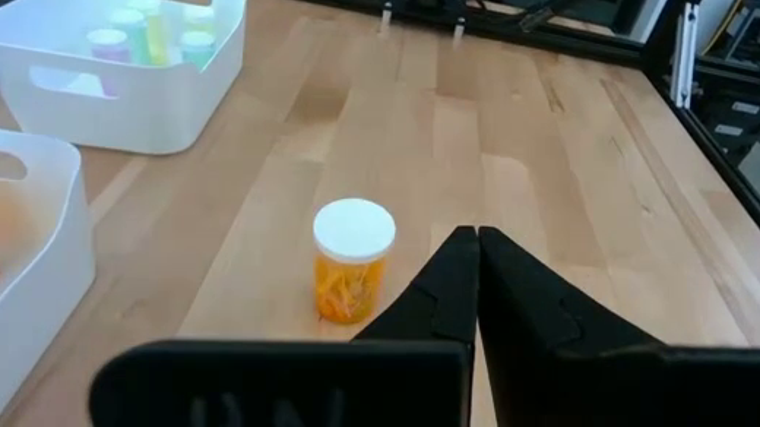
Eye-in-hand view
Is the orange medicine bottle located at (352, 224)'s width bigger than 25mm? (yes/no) Yes.
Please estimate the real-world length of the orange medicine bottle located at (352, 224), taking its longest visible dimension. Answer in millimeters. 74
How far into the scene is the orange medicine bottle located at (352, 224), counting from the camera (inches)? 10.4
